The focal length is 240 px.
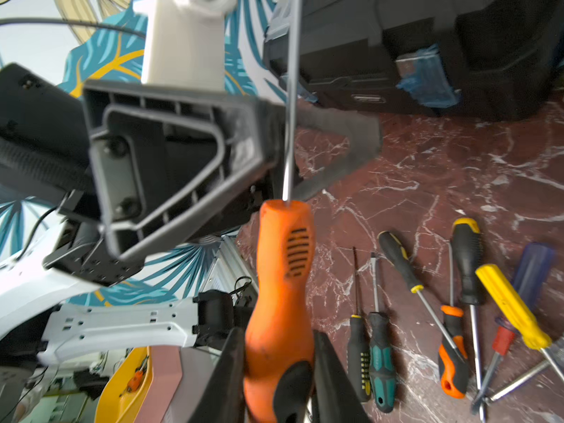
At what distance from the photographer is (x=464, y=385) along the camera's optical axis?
237mm

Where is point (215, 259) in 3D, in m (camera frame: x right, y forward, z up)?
(-0.210, 0.752, -0.140)

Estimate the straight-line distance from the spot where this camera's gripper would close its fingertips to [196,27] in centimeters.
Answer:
14.9

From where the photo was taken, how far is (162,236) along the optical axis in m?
0.09

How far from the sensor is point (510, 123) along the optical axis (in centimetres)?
27.4

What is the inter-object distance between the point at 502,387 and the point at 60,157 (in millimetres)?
402

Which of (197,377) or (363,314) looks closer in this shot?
(363,314)

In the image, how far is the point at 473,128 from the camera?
30.2 cm

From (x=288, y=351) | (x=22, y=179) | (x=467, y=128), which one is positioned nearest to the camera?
(x=288, y=351)

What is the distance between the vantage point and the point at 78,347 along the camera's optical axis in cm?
32.6

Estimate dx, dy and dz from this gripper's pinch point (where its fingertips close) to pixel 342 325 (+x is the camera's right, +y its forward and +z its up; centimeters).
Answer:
(9.3, 27.3, -11.4)

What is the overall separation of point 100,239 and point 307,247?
198mm

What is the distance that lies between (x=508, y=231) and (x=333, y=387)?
29.5 cm

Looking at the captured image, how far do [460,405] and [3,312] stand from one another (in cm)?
47.0

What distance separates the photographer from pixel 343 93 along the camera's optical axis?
399 millimetres

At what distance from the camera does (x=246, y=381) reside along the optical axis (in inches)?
3.19

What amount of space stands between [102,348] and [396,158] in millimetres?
512

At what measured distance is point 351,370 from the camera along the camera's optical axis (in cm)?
31.5

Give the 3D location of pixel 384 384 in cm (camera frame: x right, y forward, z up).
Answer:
(12.0, 28.0, -18.8)

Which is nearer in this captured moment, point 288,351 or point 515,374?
point 288,351

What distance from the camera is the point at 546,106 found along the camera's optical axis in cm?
25.4

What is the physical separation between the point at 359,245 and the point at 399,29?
0.27m

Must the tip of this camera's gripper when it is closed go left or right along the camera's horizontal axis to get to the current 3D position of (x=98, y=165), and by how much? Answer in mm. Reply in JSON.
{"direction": "left", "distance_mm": 70}

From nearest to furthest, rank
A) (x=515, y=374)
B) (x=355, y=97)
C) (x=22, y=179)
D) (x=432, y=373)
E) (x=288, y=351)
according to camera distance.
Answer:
1. (x=288, y=351)
2. (x=22, y=179)
3. (x=515, y=374)
4. (x=432, y=373)
5. (x=355, y=97)

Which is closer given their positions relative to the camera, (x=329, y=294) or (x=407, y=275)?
(x=407, y=275)

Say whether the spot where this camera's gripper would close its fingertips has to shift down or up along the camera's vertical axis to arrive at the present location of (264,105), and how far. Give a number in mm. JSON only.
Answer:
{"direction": "up", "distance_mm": 75}

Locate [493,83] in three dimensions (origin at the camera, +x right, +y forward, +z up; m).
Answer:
(0.188, 0.209, 0.106)
